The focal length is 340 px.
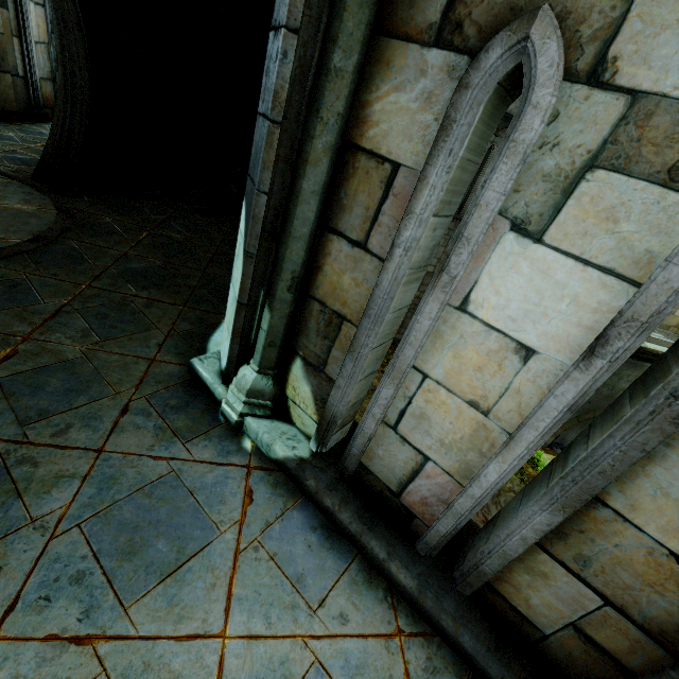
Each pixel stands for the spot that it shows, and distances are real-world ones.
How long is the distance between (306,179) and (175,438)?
1.94 meters

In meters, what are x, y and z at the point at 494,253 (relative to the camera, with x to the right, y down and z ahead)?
(0.67, -0.38, 1.47)

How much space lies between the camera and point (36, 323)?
2.88 meters

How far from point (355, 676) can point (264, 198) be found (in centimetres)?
257

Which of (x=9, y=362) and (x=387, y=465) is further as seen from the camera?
(x=9, y=362)

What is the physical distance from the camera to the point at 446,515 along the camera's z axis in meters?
1.95

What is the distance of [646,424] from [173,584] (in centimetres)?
227

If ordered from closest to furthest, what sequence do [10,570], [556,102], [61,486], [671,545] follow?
[556,102] < [671,545] < [10,570] < [61,486]

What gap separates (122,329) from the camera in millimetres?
3139

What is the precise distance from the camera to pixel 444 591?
6.57 feet

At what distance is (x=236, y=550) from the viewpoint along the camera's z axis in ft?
6.46

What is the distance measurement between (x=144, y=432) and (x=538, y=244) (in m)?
2.61

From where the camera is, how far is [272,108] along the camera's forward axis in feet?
5.74

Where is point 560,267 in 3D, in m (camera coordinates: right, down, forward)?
(0.88, -0.28, 1.34)

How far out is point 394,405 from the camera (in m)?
2.02

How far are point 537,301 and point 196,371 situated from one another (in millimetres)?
2519

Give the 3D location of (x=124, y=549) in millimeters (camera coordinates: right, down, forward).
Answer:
(-1145, 1117, 1810)

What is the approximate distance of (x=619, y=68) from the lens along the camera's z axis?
111cm

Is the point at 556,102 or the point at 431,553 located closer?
the point at 556,102

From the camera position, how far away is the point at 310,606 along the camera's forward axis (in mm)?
1860

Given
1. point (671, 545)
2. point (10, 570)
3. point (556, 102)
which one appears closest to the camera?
point (556, 102)

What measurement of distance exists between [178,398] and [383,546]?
186cm

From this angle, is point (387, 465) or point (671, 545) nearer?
point (671, 545)
